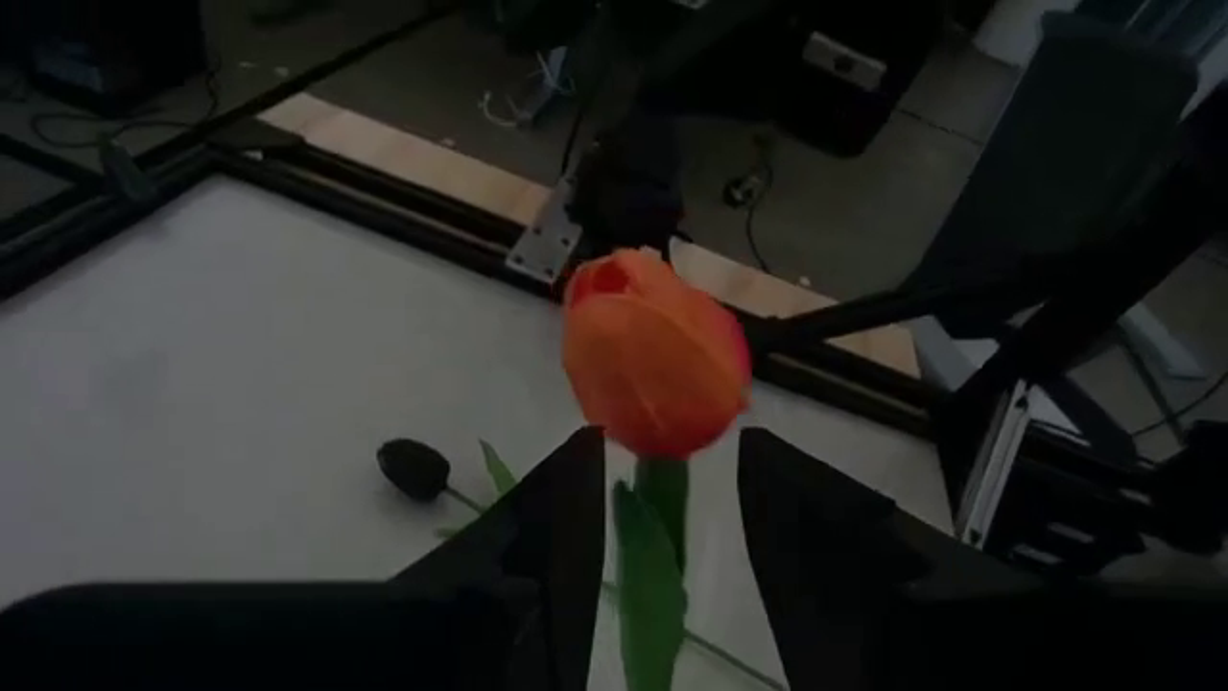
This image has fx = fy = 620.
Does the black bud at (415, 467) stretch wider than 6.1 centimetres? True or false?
False.
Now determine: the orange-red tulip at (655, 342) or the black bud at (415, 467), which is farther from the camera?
The black bud.
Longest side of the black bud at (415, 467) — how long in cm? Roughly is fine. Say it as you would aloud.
Four centimetres.
